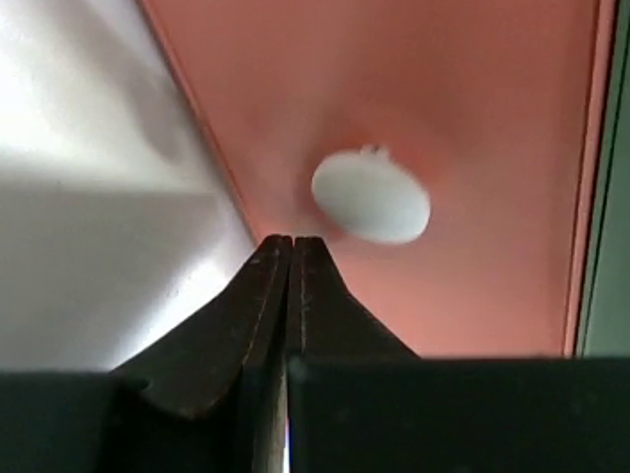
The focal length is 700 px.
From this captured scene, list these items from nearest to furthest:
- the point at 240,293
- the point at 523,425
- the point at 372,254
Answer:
the point at 523,425
the point at 240,293
the point at 372,254

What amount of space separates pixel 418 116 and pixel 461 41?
0.017 m

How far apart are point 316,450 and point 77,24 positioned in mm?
86

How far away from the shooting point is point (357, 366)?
0.118 ft

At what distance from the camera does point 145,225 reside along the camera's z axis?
12.5 centimetres

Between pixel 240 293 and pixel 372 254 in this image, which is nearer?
pixel 240 293

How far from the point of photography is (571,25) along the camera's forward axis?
80 millimetres

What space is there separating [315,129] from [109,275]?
4.3cm

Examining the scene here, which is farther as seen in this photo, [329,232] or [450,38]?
[329,232]

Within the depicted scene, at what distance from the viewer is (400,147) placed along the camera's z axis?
0.367 feet

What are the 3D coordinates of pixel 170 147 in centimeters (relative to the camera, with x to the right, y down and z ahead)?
(-2.6, -1.6, 12.7)

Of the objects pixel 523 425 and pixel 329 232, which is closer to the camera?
pixel 523 425

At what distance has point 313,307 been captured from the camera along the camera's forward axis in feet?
0.331

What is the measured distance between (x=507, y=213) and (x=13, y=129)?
0.249 ft

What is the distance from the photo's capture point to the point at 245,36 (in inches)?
4.16

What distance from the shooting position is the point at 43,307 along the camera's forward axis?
0.107 m

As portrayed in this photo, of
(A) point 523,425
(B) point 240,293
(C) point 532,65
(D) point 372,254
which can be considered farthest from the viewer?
(D) point 372,254

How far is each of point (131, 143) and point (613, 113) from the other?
75mm

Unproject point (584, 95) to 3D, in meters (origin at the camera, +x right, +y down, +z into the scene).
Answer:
(0.035, -0.018, 0.088)

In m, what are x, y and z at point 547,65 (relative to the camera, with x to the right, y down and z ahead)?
(0.030, -0.022, 0.087)

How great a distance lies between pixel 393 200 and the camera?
118 mm

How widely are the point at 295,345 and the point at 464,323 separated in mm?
69

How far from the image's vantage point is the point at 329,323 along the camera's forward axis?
0.313 feet
